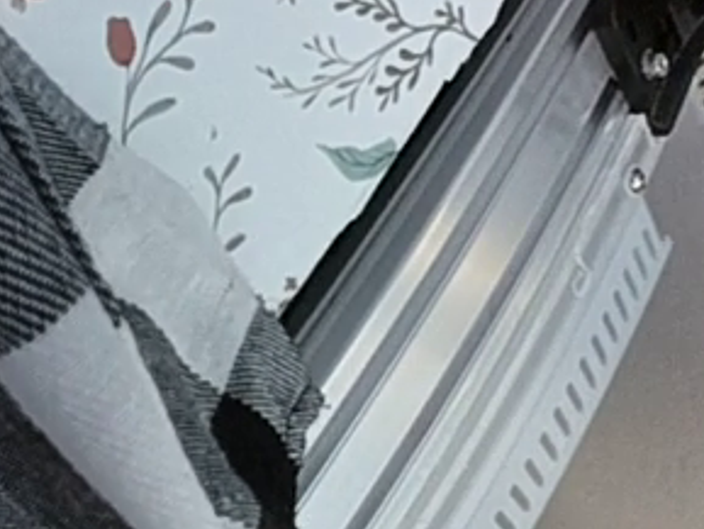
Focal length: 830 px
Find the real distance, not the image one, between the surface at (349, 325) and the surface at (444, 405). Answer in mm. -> 50 mm or so.
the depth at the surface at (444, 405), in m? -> About 0.254 m.
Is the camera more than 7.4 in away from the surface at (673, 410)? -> Yes.
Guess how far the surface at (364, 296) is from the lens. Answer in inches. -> 8.9 in or so.
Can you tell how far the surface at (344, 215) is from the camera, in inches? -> It's about 8.7 in away.
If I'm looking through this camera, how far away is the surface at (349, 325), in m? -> It's roughly 0.225 m from the lens.
